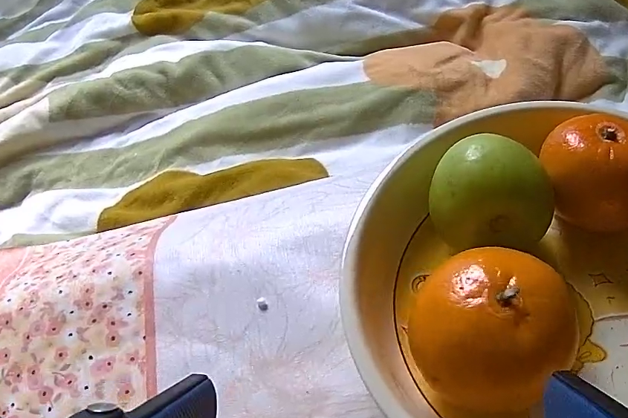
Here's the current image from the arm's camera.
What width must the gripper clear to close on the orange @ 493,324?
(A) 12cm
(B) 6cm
(B) 6cm

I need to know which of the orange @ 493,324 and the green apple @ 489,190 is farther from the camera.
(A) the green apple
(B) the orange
(A) the green apple

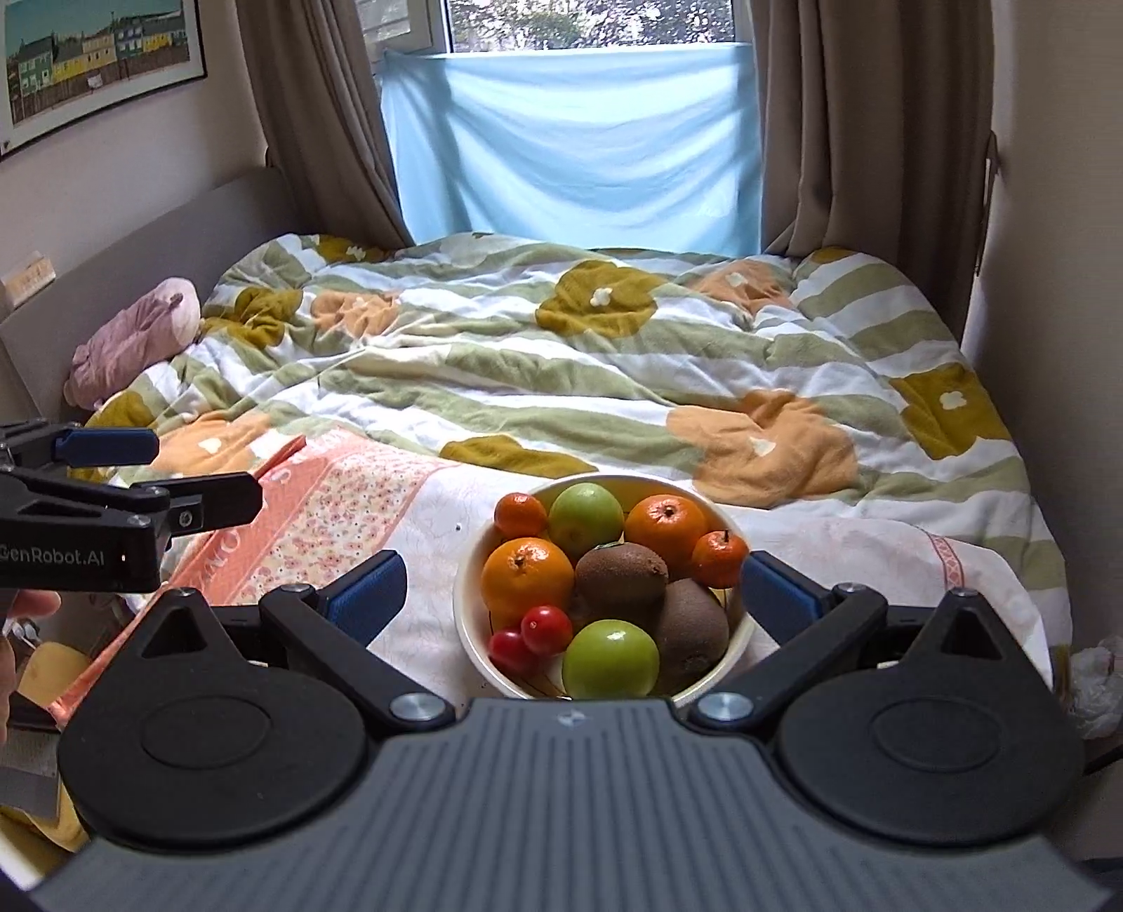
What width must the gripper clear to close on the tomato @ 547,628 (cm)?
3cm

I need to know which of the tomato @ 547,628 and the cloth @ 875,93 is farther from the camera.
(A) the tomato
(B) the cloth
(B) the cloth

